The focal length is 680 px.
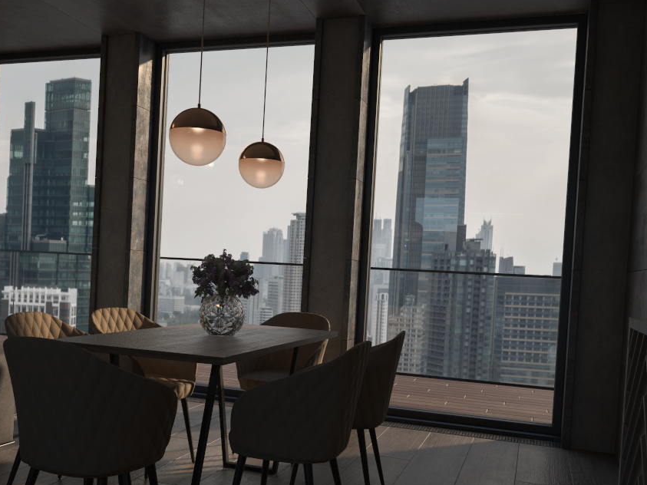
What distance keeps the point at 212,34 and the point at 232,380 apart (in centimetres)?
287

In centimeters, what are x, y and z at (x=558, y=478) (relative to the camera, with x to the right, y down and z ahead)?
(133, 134, 379)

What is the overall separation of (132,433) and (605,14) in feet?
13.5

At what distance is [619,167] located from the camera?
15.0 ft

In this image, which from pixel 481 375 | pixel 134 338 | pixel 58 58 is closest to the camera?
pixel 134 338

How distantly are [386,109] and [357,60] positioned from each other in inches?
17.8

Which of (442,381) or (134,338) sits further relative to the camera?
(442,381)

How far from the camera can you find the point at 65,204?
620 centimetres

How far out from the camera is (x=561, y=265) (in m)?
4.89

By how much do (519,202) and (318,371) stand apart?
309 centimetres

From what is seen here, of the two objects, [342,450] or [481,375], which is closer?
[342,450]

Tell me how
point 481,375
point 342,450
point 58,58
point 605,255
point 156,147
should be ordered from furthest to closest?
point 58,58
point 156,147
point 481,375
point 605,255
point 342,450

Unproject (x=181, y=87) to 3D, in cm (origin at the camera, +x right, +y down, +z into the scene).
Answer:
(-122, -133, 590)

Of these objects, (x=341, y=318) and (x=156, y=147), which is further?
(x=156, y=147)

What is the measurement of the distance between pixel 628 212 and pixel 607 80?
0.88 meters

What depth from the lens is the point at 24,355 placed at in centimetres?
211

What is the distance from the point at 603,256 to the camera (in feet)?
15.0

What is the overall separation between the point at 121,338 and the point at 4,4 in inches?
143

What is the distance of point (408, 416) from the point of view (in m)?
5.10

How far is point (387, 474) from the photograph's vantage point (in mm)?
3663

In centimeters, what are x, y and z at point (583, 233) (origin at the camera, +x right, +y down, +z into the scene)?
(174, -5, 461)

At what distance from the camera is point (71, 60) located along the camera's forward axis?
626 cm

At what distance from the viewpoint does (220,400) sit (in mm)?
3665
